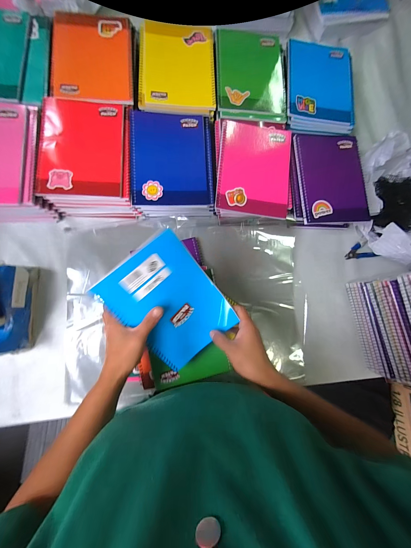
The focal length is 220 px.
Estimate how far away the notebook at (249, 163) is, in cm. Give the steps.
Endpoints: (252, 123), (252, 216)
Real size ≈ 19.0 cm
Apparent size = 216 - 123 = 93 px
Distance from the camera = focal length · real size / apparent size = 220 · 19.0 / 93 = 44.9 cm
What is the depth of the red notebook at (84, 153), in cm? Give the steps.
Endpoints: (79, 100), (79, 196)
Real size ≈ 18.0 cm
Apparent size = 196 - 100 = 96 px
Distance from the camera = focal length · real size / apparent size = 220 · 18.0 / 96 = 41.2 cm
